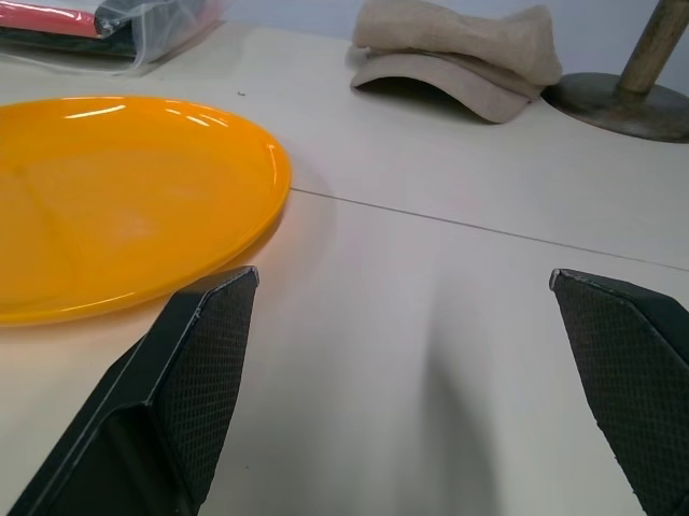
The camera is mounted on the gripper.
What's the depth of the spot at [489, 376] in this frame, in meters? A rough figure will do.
approximately 0.17 m
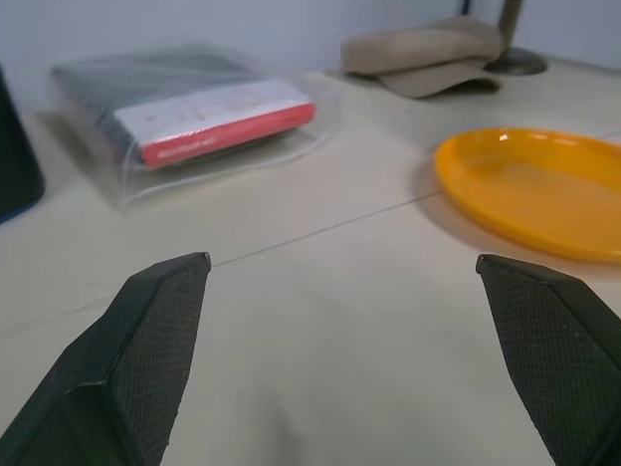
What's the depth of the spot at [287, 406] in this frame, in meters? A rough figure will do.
approximately 0.17 m
